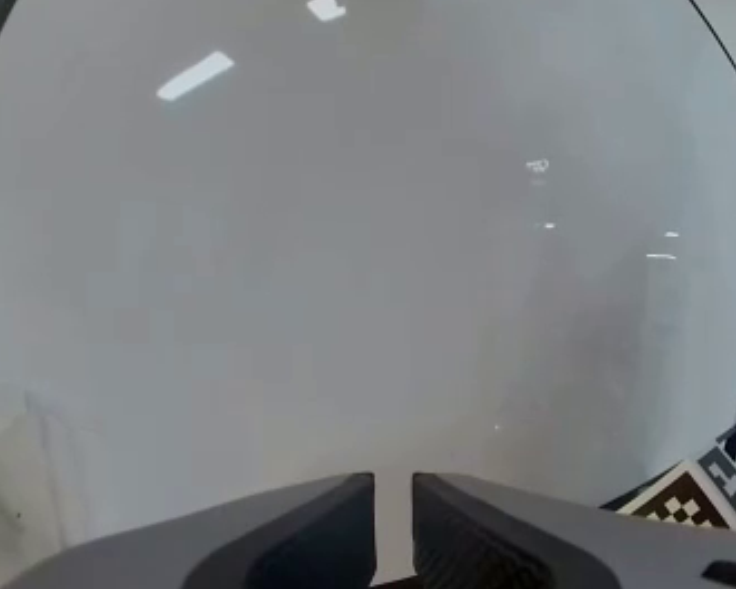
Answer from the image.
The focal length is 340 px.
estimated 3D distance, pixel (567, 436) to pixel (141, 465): 12 in.
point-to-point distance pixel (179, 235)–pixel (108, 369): 3 in.
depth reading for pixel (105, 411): 6 in.
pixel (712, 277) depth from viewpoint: 14 in.
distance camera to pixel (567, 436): 10 in.
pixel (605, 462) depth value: 11 in.
